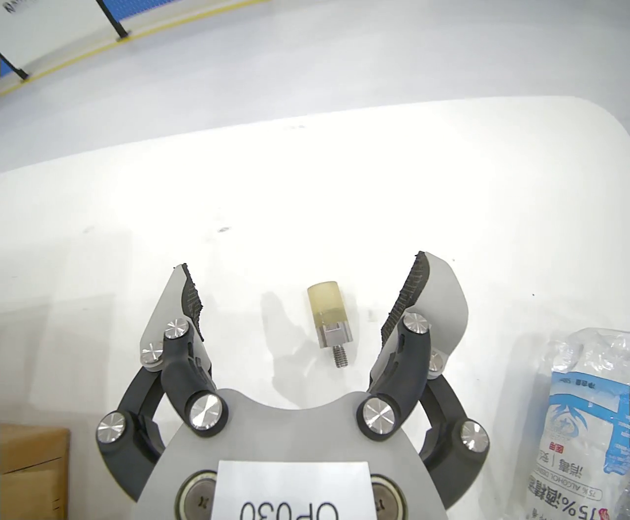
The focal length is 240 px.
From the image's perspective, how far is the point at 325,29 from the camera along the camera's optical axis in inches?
57.61

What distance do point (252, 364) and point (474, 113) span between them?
33.6 centimetres

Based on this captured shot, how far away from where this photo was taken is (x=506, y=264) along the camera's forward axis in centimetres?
18.1

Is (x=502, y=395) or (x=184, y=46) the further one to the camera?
(x=184, y=46)

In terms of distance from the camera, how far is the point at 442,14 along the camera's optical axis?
4.405 feet

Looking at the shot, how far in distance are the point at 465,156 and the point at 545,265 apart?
0.12 meters

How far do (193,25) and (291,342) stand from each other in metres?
2.67

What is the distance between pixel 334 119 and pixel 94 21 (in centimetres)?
303.2

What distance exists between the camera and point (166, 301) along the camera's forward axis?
3.80 inches

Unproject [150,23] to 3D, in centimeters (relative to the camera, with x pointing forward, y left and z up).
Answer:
(189.7, 131.6, 201.9)

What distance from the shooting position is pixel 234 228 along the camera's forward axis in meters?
0.24

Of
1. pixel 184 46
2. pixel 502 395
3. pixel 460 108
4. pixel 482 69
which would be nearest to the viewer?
pixel 502 395

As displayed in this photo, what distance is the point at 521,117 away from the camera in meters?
0.23

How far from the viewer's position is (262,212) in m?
0.24

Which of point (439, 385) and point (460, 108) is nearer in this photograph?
point (439, 385)

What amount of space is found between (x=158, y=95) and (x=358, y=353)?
2.01 m

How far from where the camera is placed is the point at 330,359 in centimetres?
17.8

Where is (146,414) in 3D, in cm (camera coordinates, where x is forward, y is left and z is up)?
(7.3, 4.9, -5.0)

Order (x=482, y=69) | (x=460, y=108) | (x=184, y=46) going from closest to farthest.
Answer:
1. (x=460, y=108)
2. (x=482, y=69)
3. (x=184, y=46)

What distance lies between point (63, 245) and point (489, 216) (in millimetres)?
453

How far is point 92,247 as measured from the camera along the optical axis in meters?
0.26

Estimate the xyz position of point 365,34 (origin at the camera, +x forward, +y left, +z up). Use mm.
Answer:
(1378, -396, 1367)

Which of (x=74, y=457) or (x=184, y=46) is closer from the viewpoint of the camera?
(x=74, y=457)
